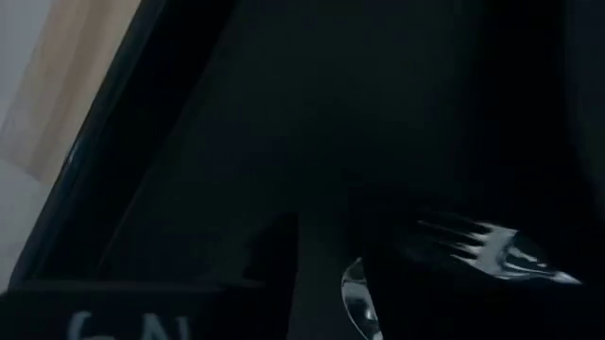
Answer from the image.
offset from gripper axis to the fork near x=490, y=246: 6 cm right, 1 cm down
